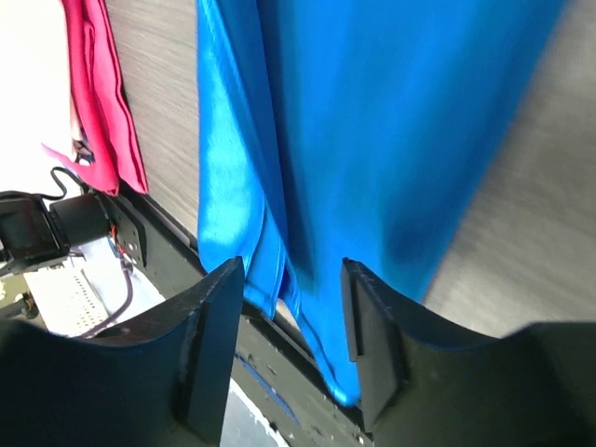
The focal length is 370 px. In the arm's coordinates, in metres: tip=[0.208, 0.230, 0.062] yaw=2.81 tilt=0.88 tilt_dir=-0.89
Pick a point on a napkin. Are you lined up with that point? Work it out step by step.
Napkin: pixel (354, 140)
Spot straight below the gripper: (359, 233)
Offset right in the picture ≈ -0.006 m
Offset up in the picture ≈ 0.043 m
Picture right, in the arm's axes = (cos(yaw), sin(yaw)) = (cos(2.81), sin(2.81)) = (-0.946, 0.326)
Picture up, in the arm's axes = (-sin(yaw), cos(yaw)) = (-0.326, -0.946)
Move = offset right × picture right + offset up × picture up = -0.006 × (-0.946, 0.326) + 0.043 × (-0.326, -0.946) = (-0.008, -0.043) m
New position = tip + move = (0.208, 0.230) + (-0.008, -0.043) = (0.200, 0.187) m
Length of the move = √((-0.008)² + (-0.043)²) = 0.044 m
Lined up (within 0.02 m)? 0.044 ≥ 0.02, so no
